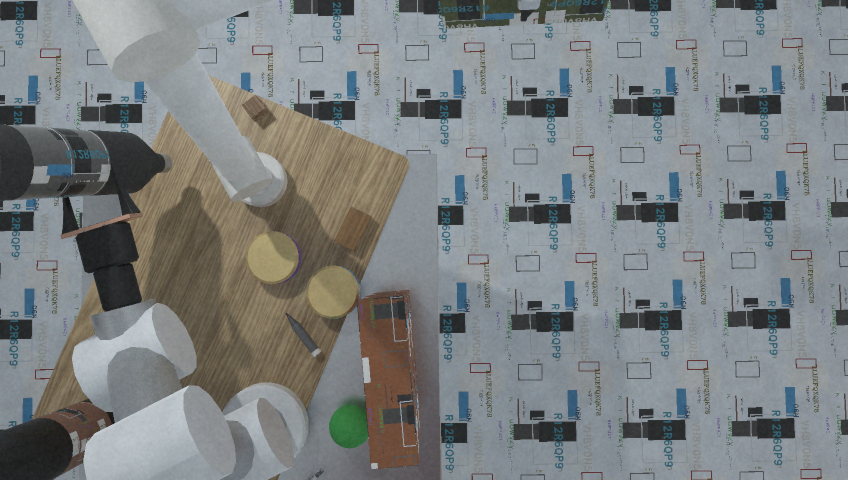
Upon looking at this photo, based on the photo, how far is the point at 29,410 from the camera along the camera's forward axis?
5.644ft

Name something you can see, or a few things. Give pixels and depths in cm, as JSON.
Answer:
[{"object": "ball", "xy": [349, 426], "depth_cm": 100.7}]

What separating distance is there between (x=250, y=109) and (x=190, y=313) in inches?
13.73

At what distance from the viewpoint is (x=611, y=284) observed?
173.7cm

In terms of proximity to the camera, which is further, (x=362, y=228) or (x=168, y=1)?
(x=362, y=228)

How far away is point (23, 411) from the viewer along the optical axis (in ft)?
5.64

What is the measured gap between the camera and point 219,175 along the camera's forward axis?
3.092 feet

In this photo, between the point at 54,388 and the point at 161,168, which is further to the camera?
the point at 54,388

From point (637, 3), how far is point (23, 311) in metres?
1.83

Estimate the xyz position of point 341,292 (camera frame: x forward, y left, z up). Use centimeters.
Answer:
(104.6, 13.2, -8.4)

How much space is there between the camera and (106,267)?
86.6cm

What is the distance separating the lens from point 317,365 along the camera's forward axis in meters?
1.07

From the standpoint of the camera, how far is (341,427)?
1.01 meters

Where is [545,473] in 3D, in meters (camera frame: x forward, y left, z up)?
(1.712, -0.317, -0.609)

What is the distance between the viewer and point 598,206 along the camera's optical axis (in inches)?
68.81

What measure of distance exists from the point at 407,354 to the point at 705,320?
3.992ft

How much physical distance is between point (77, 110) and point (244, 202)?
3.261ft
